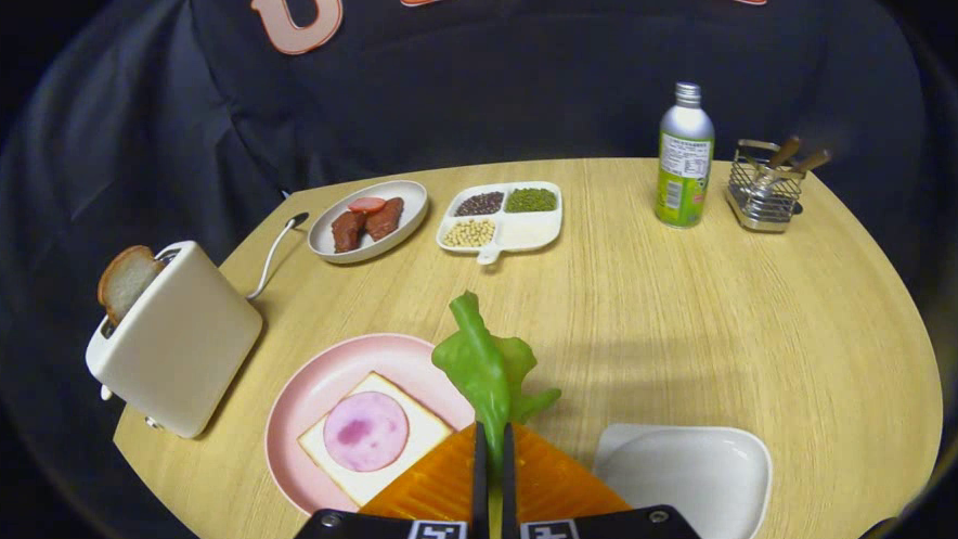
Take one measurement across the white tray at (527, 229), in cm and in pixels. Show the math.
Physical size ≈ 16.7 cm
Edges: (438, 229), (561, 218)
Apparent size = sqrt((561 - 438)^2 + (229 - 218)^2) = 123 px
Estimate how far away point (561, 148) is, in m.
0.676
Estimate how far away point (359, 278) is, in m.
0.453
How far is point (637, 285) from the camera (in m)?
0.356
